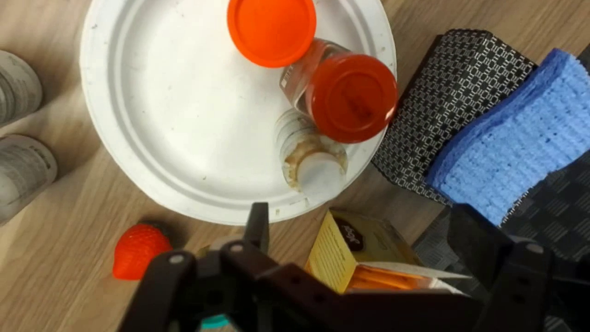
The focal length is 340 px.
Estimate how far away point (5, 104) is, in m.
0.197
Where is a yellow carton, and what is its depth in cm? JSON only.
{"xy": [363, 258], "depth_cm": 24.9}
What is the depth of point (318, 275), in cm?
30.0
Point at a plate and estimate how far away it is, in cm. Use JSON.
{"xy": [187, 105], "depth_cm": 25.5}
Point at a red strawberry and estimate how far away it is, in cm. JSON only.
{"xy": [142, 243], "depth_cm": 26.0}
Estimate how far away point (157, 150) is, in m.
0.259
